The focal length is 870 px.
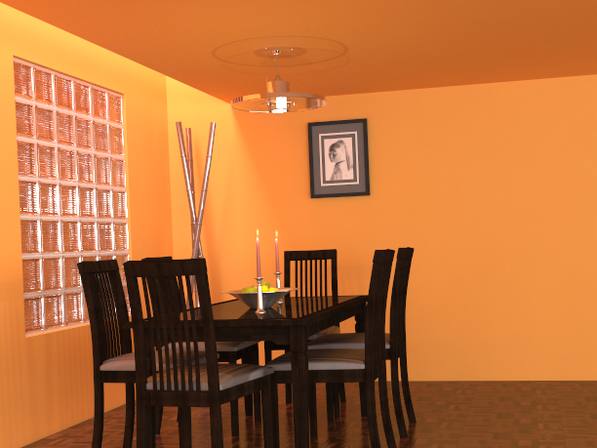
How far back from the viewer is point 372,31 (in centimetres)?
367

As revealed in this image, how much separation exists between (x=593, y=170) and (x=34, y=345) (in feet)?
10.2

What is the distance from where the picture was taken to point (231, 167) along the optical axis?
17.6 feet

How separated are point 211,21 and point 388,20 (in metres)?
0.71

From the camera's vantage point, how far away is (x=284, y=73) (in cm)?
449

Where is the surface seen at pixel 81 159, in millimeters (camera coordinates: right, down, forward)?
(-1103, -326, 4448)

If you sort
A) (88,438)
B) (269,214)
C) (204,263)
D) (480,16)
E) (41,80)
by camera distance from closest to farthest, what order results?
(204,263)
(480,16)
(88,438)
(41,80)
(269,214)

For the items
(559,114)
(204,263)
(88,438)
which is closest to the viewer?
(204,263)

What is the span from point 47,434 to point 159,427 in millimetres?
525

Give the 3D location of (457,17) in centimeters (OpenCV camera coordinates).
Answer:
(63, -83, 348)

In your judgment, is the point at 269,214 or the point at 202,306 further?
the point at 269,214

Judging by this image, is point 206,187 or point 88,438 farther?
point 206,187

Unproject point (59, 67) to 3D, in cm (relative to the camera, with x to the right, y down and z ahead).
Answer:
(-115, -75, 426)

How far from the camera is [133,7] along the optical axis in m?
3.18

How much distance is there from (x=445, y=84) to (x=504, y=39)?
107 cm

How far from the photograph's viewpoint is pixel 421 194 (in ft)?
16.6

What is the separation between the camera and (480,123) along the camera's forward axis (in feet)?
16.4

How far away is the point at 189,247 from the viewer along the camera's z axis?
544 centimetres

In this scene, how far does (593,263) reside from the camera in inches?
189

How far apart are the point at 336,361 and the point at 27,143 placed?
183 cm

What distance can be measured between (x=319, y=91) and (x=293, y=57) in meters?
0.94

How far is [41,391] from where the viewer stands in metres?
3.94
